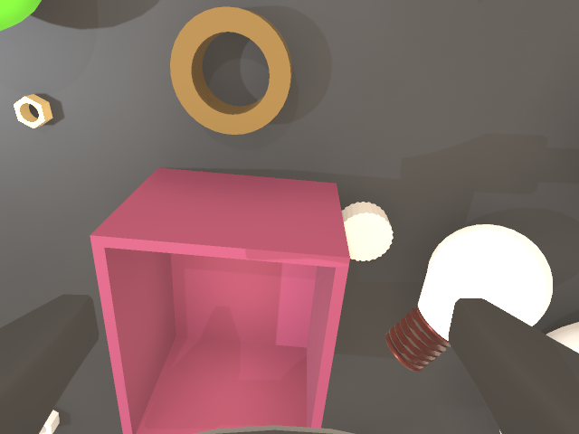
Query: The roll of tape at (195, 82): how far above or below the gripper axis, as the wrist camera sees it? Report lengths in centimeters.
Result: 5.4 centimetres up
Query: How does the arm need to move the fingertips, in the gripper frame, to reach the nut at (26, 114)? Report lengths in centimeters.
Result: 11.9 centimetres to the left, 3.9 centimetres up, 11.0 centimetres forward
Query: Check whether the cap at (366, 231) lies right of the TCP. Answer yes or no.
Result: yes
